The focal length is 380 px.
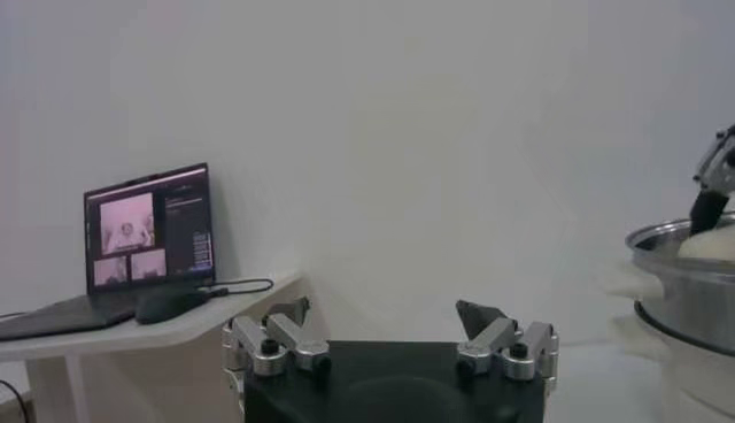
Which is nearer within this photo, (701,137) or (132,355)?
(701,137)

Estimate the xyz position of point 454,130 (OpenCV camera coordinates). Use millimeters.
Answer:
(158, -154, 704)

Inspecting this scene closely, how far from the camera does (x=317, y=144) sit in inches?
30.78

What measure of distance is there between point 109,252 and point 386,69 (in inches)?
30.73

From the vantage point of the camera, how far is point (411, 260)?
0.735 metres

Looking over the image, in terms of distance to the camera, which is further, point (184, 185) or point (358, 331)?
point (184, 185)

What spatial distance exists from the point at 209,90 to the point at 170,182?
8.94 inches

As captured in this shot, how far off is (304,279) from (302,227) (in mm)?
112

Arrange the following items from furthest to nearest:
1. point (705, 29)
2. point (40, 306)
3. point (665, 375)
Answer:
point (40, 306)
point (705, 29)
point (665, 375)

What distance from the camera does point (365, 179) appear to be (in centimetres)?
75.5

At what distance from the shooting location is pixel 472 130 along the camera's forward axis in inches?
27.33

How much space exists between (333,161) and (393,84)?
191 millimetres

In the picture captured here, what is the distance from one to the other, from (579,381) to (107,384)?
1.078 m

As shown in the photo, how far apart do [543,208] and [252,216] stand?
0.589 meters

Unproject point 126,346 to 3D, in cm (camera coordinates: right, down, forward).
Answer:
(-31.3, 17.2, 48.3)

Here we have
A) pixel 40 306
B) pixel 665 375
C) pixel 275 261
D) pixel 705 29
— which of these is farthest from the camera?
pixel 40 306

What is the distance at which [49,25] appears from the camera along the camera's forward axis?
3.192ft

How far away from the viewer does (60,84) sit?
974 millimetres

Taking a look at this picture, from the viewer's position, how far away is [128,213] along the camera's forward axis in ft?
2.940

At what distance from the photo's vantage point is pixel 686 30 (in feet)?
1.946

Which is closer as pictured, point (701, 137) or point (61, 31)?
point (701, 137)

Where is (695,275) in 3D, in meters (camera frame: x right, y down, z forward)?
(0.263, 0.050, 0.301)

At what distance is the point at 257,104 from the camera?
0.817 m
